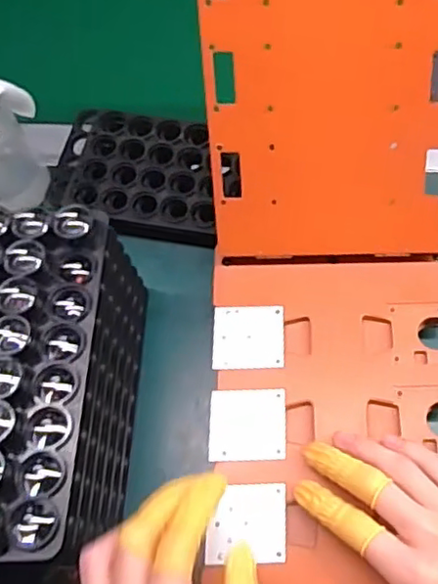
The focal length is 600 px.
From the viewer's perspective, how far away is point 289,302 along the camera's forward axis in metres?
0.418

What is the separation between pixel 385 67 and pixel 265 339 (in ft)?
0.628

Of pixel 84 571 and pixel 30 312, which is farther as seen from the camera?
pixel 30 312

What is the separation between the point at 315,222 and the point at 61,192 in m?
0.212

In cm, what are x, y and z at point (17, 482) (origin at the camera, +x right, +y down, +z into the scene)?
(-9.7, 9.6, 31.9)

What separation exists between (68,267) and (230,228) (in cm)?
10.8

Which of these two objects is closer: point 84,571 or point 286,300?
point 84,571

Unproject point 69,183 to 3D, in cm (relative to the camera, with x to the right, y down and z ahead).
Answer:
(-11.1, -8.3, 50.0)

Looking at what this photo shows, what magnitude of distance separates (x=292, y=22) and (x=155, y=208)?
17.7 centimetres

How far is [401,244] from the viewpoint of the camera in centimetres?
40.6

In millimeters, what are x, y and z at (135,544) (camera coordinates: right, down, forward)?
(-39, 124, 301)

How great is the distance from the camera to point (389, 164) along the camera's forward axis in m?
0.389

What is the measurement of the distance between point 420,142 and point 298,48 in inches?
3.82

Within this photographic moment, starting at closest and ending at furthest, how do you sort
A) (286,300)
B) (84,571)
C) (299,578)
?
(84,571), (299,578), (286,300)

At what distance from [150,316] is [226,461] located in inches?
5.40

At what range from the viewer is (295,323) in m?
0.411

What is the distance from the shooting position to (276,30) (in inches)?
14.52

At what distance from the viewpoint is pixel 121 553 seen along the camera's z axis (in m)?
0.301

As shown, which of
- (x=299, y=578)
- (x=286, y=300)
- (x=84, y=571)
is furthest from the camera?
(x=286, y=300)

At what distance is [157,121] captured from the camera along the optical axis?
0.506 meters

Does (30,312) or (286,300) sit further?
(286,300)

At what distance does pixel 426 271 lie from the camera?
1.350 feet

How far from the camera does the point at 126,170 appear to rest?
1.619 ft
